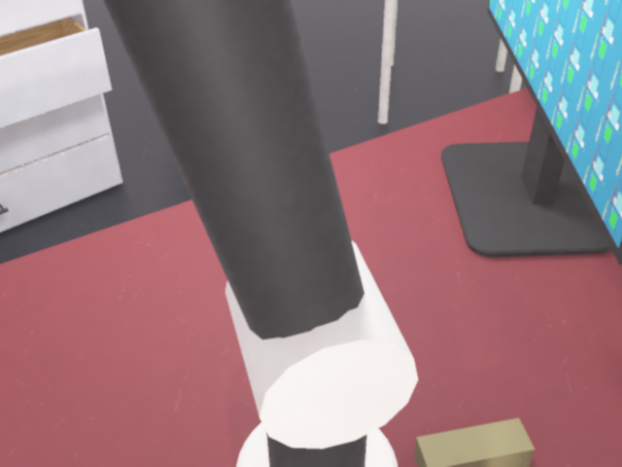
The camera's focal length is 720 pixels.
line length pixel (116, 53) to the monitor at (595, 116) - 227.6 centimeters
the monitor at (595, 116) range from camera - 65.8 centimeters
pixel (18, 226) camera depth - 188.9 centimeters
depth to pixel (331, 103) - 234.5 centimeters
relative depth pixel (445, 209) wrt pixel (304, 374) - 47.2 centimeters
